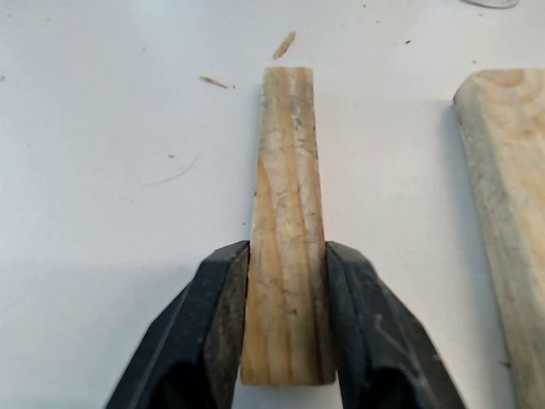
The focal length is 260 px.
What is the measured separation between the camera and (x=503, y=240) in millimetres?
97

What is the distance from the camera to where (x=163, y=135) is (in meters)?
0.129

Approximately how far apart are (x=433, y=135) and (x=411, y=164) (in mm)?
23

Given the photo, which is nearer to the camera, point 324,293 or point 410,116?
point 324,293

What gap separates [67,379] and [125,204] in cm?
6.9

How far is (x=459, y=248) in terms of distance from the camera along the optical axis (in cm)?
10.9

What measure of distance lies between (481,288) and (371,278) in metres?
0.066

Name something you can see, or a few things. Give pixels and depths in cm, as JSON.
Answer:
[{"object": "flat-lying crossbar", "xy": [286, 169], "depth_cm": 10.8}]

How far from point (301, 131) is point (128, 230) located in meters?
0.088

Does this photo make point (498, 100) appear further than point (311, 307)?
Yes

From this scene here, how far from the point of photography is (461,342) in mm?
94

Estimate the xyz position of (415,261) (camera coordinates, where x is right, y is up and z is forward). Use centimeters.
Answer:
(5.6, -1.5, 10.7)

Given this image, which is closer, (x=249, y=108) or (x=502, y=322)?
(x=502, y=322)

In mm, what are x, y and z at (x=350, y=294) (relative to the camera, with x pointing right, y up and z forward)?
(18, -18, 66)

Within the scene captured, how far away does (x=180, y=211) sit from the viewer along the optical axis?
0.381 feet

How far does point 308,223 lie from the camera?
0.097m

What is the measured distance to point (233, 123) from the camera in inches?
5.18

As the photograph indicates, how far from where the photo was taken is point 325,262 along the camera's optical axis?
3.61 inches
